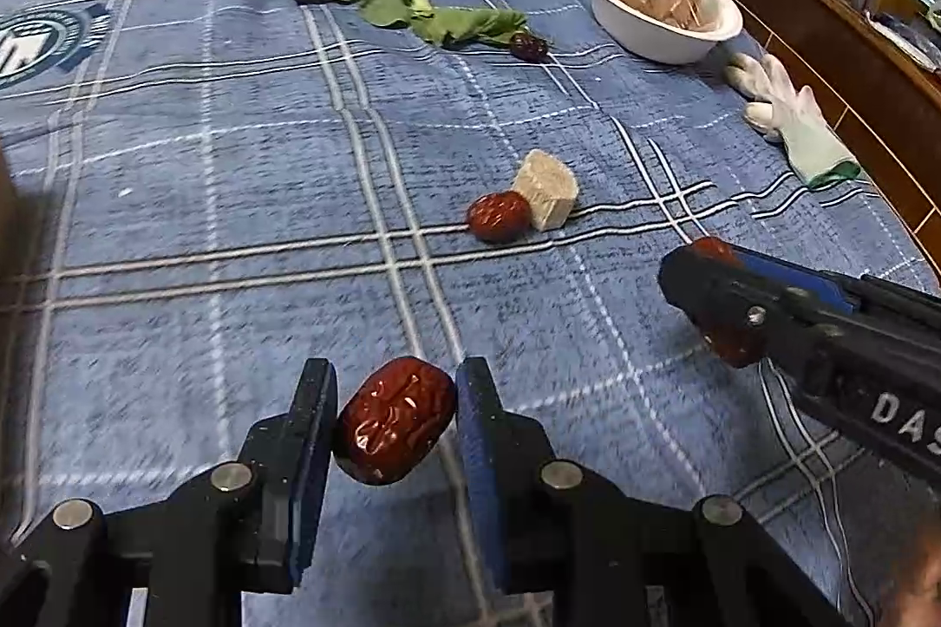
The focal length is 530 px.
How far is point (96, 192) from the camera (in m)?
0.218
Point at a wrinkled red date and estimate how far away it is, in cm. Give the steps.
Position in the image: (401, 408)
Edge pixels: (356, 391), (429, 450)
Size in the image = sqrt((429 - 356)^2 + (450 - 391)^2) = 94 px
True size ≈ 2.0 cm
Depth = focal length * true size / size in the image = 530 * 2.0 / 94 = 11.3 cm
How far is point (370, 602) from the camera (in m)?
0.127
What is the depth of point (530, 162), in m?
0.234
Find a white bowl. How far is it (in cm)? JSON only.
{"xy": [637, 32], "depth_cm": 35.7}
